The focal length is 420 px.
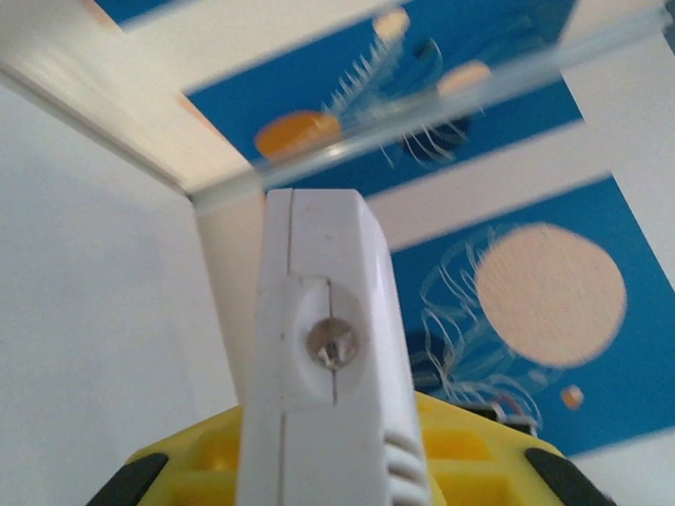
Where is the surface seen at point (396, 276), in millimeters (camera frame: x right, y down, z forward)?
(107, 45, 766)

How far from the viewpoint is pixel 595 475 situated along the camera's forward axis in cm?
64.2

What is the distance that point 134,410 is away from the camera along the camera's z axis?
1.496 ft

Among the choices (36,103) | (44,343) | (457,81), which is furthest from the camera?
(457,81)

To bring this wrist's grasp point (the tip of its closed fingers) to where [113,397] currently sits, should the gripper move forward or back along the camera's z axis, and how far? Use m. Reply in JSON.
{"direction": "forward", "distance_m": 0.338}

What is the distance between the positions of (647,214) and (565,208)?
0.429 feet

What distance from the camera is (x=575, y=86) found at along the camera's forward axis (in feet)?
2.53

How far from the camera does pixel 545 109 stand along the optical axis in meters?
0.78

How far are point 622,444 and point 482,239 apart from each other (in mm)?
388

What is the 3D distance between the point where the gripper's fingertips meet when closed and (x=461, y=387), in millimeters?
674

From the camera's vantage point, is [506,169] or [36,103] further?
[506,169]

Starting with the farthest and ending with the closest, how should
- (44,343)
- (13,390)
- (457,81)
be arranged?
(457,81) > (44,343) > (13,390)

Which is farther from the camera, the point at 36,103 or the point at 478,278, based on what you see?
the point at 478,278

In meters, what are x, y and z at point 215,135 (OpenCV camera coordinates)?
(-0.206, -0.197, 0.696)

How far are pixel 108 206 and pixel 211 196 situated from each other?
0.32 m

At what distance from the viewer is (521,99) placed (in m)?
0.79

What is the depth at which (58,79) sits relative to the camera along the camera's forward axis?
494 millimetres

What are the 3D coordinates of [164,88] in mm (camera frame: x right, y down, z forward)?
(-238, -225, 562)

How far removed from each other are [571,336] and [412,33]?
0.55 m

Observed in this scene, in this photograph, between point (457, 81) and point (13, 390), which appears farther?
point (457, 81)

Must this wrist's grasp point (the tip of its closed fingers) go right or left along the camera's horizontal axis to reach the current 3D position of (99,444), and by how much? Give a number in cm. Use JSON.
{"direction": "left", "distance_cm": 23.1}

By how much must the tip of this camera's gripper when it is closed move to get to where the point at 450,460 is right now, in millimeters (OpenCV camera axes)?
(16, -3, -30)

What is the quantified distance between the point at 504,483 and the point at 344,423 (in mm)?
28

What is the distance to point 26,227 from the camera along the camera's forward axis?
40.0cm

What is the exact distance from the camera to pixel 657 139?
73.0 cm

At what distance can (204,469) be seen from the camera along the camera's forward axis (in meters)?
0.06

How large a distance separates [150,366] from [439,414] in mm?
512
